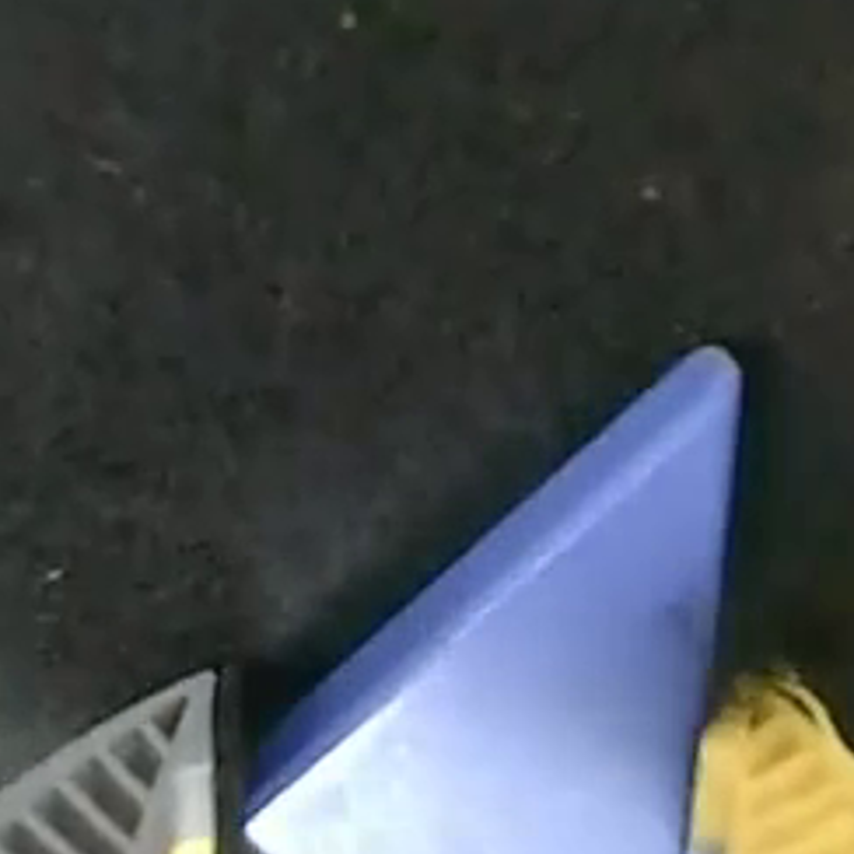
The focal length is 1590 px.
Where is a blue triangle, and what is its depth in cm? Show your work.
Position in the image: (477, 789)
Edges: (292, 713), (692, 757)
Apparent span = √((692 - 292)² + (757 - 713)²) = 402 px
Actual span ≈ 2.8 cm
Distance = focal length · actual span / apparent span = 1590 · 2.8 / 402 = 11.1 cm
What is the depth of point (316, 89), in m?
0.10
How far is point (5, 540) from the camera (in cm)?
10.9
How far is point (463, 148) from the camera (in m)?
0.10
